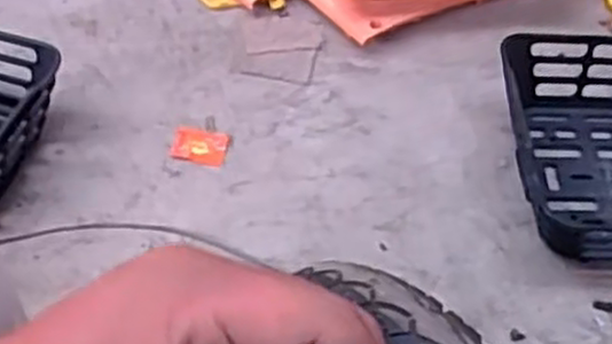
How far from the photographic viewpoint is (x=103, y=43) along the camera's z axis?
118.6 centimetres

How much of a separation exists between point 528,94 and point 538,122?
42 mm

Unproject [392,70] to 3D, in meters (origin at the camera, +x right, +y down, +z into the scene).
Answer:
(0.124, -0.145, 1.179)

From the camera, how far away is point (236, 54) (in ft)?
3.833

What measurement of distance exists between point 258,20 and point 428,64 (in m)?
0.262

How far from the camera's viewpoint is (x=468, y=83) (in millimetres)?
1178

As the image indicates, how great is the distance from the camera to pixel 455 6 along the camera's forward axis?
123.8 centimetres

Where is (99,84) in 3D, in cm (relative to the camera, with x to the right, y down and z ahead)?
(-28.6, -12.1, 113.0)

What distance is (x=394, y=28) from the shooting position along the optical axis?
119.9 centimetres

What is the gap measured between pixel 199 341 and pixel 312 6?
108.6 centimetres

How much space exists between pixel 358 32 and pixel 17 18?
1.641ft

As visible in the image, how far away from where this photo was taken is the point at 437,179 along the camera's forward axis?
104.0cm

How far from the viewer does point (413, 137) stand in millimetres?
1083

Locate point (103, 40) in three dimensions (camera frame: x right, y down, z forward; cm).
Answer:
(-29.4, -19.1, 118.8)

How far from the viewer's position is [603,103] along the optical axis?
1.131 m

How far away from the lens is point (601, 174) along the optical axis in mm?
1068
